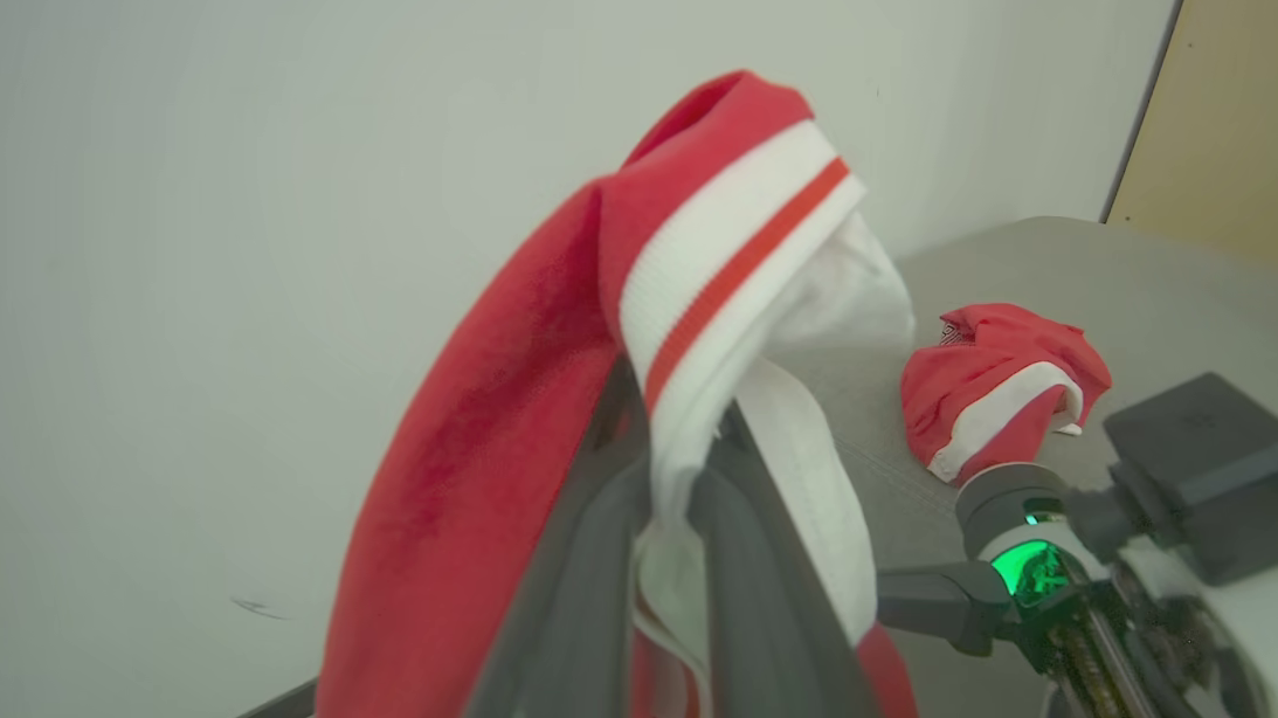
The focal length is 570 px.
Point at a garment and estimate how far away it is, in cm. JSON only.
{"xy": [1011, 380], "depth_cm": 42.2}
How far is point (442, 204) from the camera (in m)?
0.46
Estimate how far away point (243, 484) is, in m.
0.44
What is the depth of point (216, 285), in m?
0.38
